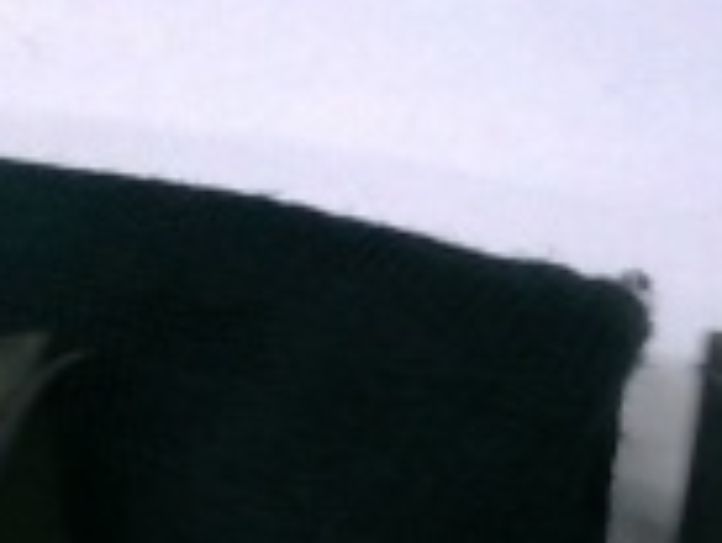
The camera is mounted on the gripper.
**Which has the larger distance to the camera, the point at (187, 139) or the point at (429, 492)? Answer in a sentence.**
Ranking the point at (187, 139) and the point at (429, 492) by depth, the farther comes out as the point at (187, 139).

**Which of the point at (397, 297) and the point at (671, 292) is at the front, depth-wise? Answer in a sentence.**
Between the point at (671, 292) and the point at (397, 297), the nearer to the camera turns out to be the point at (397, 297).

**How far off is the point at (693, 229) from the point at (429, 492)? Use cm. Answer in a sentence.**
Between the point at (429, 492) and the point at (693, 229), the distance is 6.3 centimeters.

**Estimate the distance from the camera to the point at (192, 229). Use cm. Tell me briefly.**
The scene depth at the point at (192, 229) is 10.9 centimeters.

